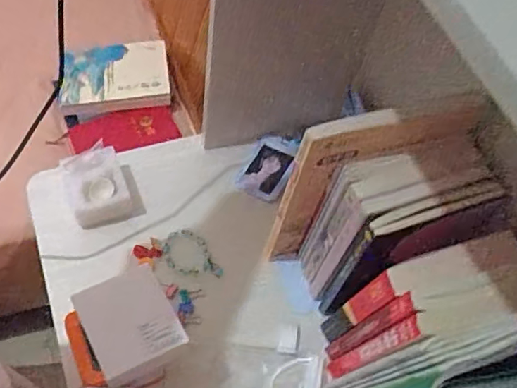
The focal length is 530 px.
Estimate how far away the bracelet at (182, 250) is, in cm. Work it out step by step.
Edges: (131, 254), (213, 257)
True size ≈ 11.2 cm
Size in the image = √((213 - 131)² + (257 - 254)²) = 82 px
Depth = focal length · true size / size in the image = 530 · 11.2 / 82 = 72.4 cm
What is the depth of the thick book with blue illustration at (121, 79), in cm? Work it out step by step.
Edges: (59, 97), (170, 79)
True size ≈ 24.7 cm
Size in the image = √((170 - 59)² + (97 - 79)²) = 112 px
Depth = focal length · true size / size in the image = 530 · 24.7 / 112 = 116.9 cm
